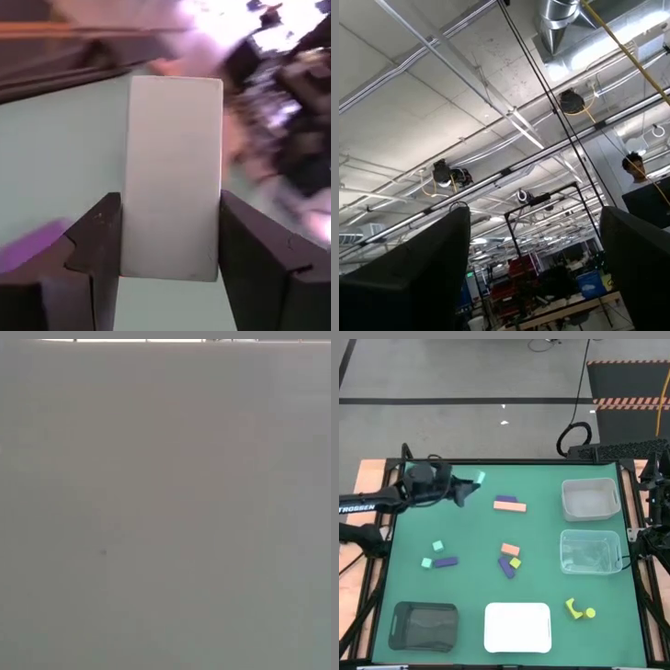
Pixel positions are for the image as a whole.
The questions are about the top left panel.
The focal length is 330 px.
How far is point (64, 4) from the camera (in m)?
2.81
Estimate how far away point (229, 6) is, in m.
3.75
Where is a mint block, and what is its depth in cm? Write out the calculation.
Pixel: (173, 177)
Edges: (166, 279), (175, 78)
Size in the image = sqrt((175 - 166)^2 + (279 - 78)^2) = 201 px
True size: about 6.2 cm
Depth = focal length * true size / size in the image = 330 * 6.2 / 201 = 10.2 cm
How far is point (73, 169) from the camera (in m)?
0.39
